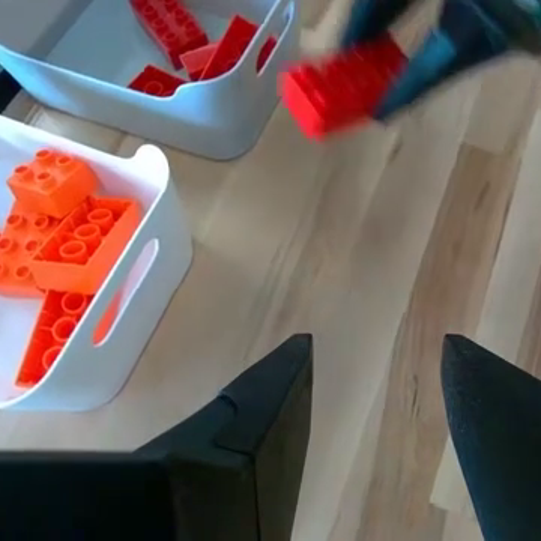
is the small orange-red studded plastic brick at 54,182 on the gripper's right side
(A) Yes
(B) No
B
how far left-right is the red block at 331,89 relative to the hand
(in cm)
left by 1.4 cm
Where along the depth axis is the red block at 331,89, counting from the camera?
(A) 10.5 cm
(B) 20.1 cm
B
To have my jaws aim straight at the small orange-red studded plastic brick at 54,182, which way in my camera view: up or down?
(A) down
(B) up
B
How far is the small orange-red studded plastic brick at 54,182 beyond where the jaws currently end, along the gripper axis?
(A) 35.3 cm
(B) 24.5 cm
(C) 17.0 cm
C
